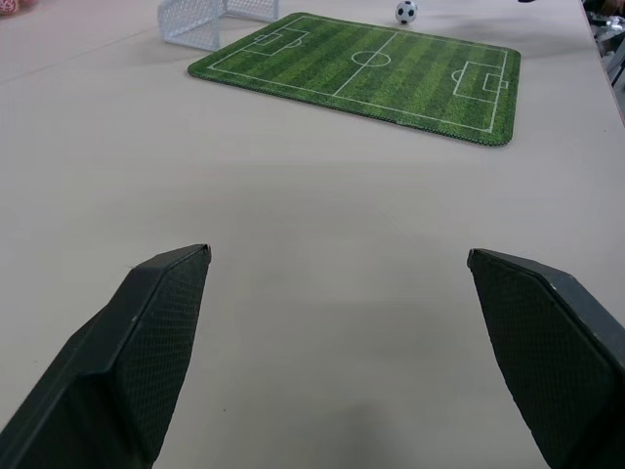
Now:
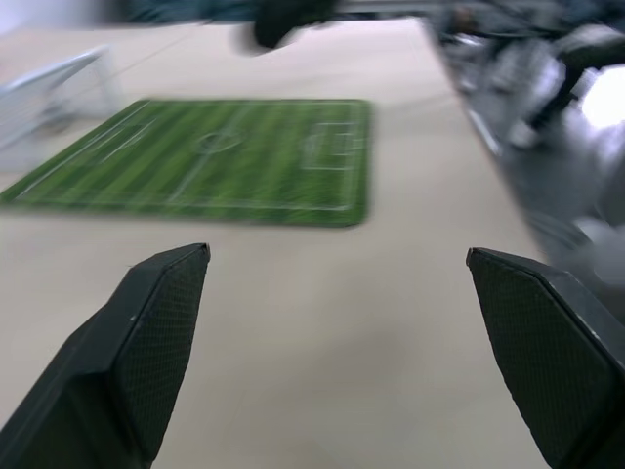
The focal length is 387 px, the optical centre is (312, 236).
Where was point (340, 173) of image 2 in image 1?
[486, 104]
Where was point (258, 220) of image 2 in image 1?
[411, 123]
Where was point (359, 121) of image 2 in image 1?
[506, 66]
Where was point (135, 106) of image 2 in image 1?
[294, 16]
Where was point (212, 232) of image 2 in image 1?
[369, 126]
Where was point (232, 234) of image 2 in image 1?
[388, 129]
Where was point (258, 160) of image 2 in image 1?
[410, 79]
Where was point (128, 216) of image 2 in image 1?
[298, 99]
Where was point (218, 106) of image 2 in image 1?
[370, 30]
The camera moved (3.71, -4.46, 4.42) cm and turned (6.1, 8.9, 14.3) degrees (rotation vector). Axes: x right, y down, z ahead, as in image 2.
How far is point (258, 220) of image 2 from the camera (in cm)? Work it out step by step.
Same point in image 1: (411, 123)
Lens distortion: small
With the camera's turn undone = (411, 123) rotated by (-6.1, -8.9, -14.3) degrees = (323, 156)
Shift in x = 323 − 258 = 65 px
Pixels from centre = 323 − 312 = 11 px
Depth = (focal length × move right − pixels from centre × move ahead) ÷ shift = (387 × 3.71 − 11 × 4.42) ÷ 65 = (1435.77 − 48.62) ÷ 65 = 1387.15 ÷ 65 = 21.3 cm
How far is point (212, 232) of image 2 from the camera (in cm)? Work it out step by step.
Same point in image 1: (369, 126)
Lens distortion: small
With the camera's turn undone = (369, 126) rotated by (-6.1, -8.9, -14.3) degrees = (285, 167)
Shift in x = 285 − 212 = 73 px
Pixels from centre = 285 − 312 = -27 px
Depth = (focal length × move right − pixels from centre × move ahead) ÷ shift = (387 × 3.71 − (-27) × 4.42) ÷ 73 = (1435.77 − (-119.34)) ÷ 73 = 1555.11 ÷ 73 = 21.3 cm
